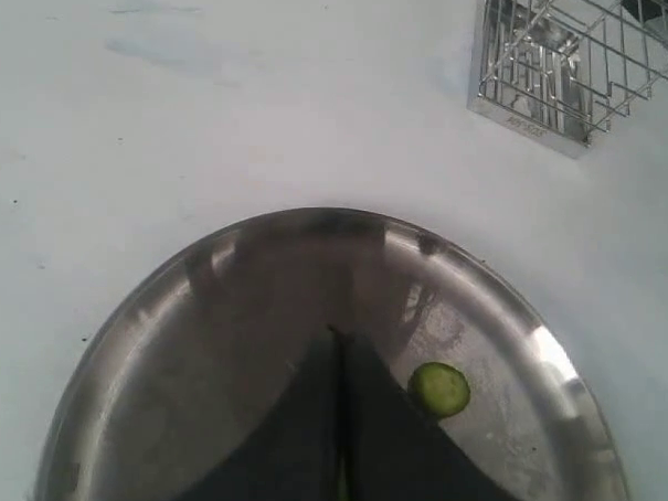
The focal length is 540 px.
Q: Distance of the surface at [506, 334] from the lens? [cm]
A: about 29.4 centimeters
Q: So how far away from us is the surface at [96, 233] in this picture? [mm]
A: about 247 millimeters
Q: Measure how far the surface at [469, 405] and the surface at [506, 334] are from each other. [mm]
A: about 46 millimeters
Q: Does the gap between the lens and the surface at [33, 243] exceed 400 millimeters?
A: no
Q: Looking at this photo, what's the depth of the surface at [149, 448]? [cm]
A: about 21.5 centimeters
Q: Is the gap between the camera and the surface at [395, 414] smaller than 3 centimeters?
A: no
